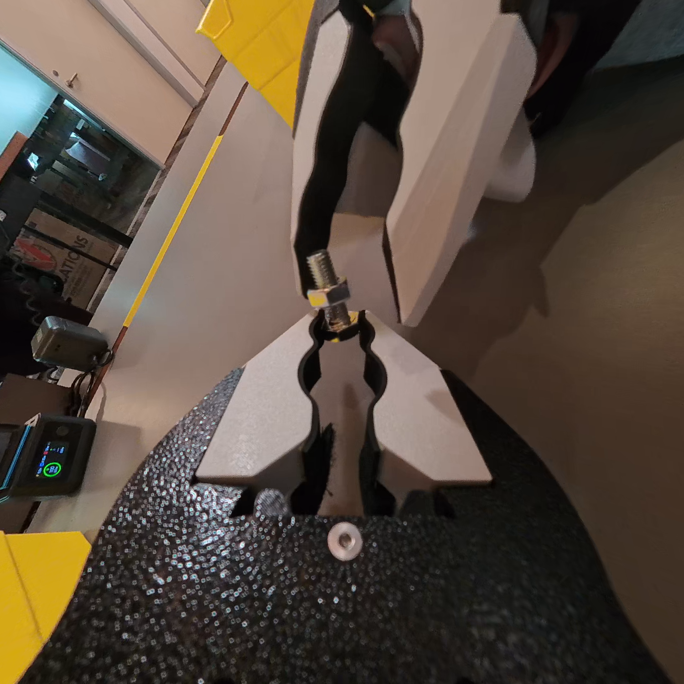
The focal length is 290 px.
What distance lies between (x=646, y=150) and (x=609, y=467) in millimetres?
129

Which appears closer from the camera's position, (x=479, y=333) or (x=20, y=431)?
(x=479, y=333)

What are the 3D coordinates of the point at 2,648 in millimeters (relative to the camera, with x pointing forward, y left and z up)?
(132, 156, -141)

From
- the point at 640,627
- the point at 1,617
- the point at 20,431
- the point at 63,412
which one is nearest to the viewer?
the point at 640,627

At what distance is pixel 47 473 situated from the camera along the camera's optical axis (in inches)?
10.68

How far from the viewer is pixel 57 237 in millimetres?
2843

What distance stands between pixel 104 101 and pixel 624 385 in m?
4.501

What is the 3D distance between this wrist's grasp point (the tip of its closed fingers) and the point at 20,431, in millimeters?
352

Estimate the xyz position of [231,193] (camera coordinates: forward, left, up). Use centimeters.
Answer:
(34.3, 13.2, 17.7)

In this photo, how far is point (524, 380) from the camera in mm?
114

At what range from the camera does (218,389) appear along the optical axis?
0.285 ft

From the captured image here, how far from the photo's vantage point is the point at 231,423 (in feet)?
0.249

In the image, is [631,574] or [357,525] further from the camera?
[631,574]

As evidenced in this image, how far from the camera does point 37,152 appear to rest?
2654mm

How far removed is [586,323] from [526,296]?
0.078 feet

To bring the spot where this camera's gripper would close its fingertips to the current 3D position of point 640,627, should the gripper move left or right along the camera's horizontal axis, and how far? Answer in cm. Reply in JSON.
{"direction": "right", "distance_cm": 8.2}

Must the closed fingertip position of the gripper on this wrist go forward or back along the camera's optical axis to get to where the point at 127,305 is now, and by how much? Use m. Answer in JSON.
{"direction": "forward", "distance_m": 0.254}

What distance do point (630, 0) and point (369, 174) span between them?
9.3 cm

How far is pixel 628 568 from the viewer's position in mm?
84

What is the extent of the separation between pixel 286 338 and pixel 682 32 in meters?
0.185

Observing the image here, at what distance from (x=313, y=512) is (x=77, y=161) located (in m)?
4.517

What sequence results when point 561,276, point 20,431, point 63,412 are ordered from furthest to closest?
1. point 63,412
2. point 20,431
3. point 561,276

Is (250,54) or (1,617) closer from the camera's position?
(1,617)

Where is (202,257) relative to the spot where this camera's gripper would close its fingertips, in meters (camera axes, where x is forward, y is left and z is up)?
(0.174, 0.159, 0.081)

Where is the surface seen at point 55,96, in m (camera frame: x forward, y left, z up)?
(2.689, 2.686, 2.298)

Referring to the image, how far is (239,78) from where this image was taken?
0.501 meters

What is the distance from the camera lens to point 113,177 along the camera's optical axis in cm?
332.4
